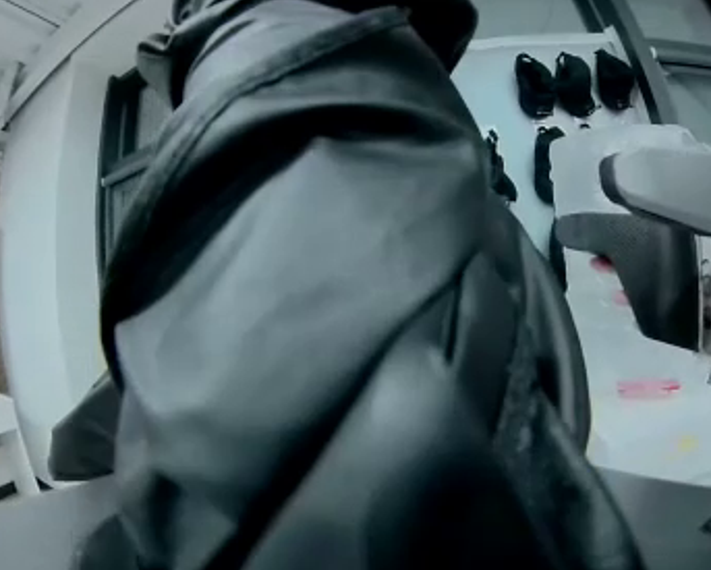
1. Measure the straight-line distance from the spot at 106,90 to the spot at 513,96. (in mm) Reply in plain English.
Just about 2220 mm.
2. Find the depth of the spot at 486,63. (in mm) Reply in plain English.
1004 mm or so.
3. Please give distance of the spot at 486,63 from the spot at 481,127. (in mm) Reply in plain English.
~287 mm
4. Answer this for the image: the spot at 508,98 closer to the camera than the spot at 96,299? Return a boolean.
True
